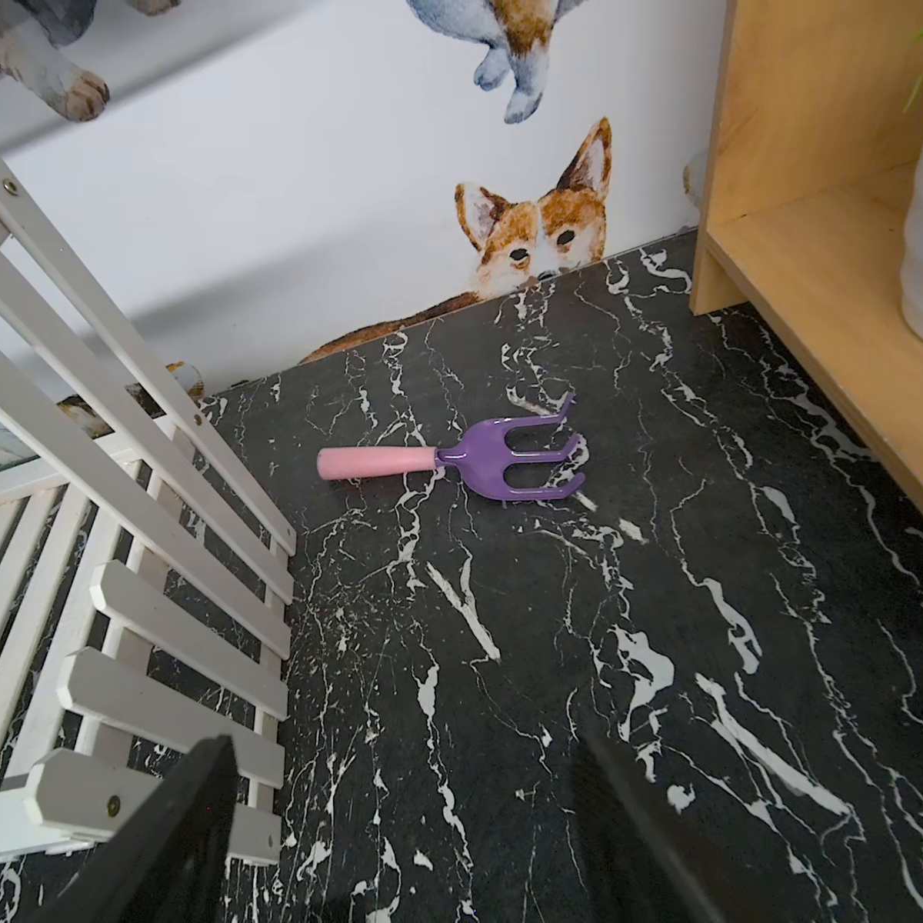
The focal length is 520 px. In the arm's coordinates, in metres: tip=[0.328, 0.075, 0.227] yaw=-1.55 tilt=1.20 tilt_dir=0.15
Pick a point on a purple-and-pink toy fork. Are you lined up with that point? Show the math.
Purple-and-pink toy fork: pixel (481, 456)
Spot straight below the gripper: (546, 881)
Gap right in the picture ≈ -0.006 m
Gap up in the picture ≈ 0.242 m
Picture right, in the arm's axes = (cos(yaw), sin(yaw)) = (cos(-1.55), sin(-1.55)) = (0.021, -1.000)
Picture up, in the arm's axes = (-sin(yaw), cos(yaw)) = (1.000, 0.021)
Move = gap right × picture right + gap up × picture up = -0.006 × (0.021, -1.000) + 0.242 × (1.000, 0.021) = (0.242, 0.011) m
New position = tip + move = (0.328, 0.075) + (0.242, 0.011) = (0.570, 0.086) m
Distance to move = √(0.242² + 0.011²) = 0.242 m
Lined up (within 0.02 m)? 0.242 ≥ 0.02, so no
